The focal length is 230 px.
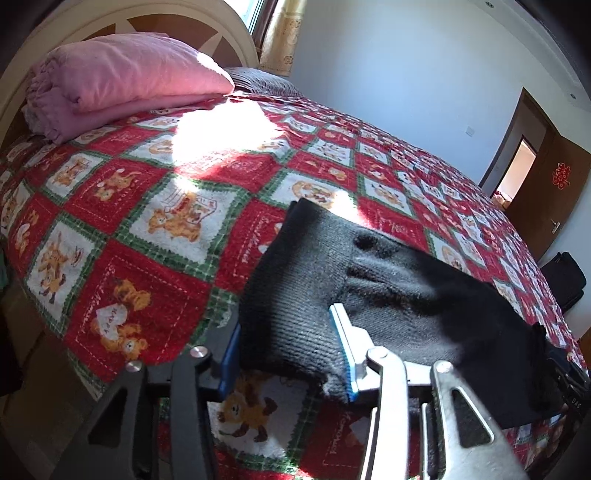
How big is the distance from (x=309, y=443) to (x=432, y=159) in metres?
1.43

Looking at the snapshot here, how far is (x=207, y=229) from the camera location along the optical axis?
0.540ft

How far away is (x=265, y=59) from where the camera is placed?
1225 mm

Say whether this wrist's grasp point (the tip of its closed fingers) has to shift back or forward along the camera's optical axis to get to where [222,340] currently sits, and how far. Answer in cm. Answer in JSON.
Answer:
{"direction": "back", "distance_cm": 4.7}

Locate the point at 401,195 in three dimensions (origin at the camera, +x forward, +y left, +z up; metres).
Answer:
(0.328, -0.183, 0.091)

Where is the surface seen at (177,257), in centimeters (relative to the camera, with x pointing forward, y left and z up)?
(14.6, 7.9, -0.4)

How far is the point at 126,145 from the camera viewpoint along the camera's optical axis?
22.3cm

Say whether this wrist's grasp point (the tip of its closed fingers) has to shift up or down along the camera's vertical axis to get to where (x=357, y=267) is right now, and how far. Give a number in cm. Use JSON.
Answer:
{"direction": "up", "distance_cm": 2.4}

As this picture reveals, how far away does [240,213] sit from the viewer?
0.598ft

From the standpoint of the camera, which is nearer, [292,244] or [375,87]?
[292,244]

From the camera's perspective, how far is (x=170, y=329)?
0.12 m

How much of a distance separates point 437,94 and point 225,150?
2474mm

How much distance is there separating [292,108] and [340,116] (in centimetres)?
38.7

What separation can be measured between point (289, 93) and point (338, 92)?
3.649 feet

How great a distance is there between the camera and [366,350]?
81 millimetres

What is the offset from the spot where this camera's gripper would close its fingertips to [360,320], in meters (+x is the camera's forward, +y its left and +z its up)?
(0.002, -0.045, -0.008)

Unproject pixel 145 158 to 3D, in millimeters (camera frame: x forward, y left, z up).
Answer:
(211, 168, 110)

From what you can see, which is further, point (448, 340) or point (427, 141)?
point (427, 141)

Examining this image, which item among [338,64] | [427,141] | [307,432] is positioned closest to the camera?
[307,432]

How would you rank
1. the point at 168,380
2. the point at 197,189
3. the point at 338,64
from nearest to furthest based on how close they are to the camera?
1. the point at 168,380
2. the point at 197,189
3. the point at 338,64

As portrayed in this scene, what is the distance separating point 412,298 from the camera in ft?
0.48

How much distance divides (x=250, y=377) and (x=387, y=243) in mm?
144

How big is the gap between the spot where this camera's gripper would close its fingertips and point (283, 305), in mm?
16

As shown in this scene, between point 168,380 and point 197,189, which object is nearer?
point 168,380

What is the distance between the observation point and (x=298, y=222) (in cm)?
15.7

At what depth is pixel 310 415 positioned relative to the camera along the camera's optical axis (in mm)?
109

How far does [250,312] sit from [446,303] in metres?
0.16
